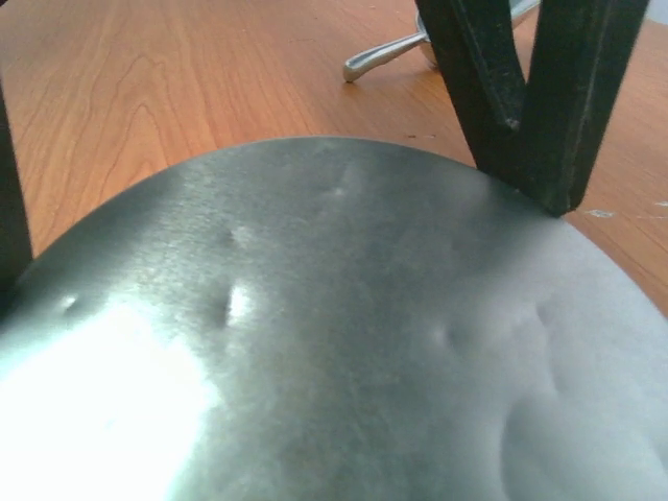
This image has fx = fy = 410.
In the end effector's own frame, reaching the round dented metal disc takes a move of 1 mm to the left, 45 mm up and 33 mm back.
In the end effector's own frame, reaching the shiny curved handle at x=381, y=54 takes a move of 26 mm to the right, 71 mm up and 236 mm forward.
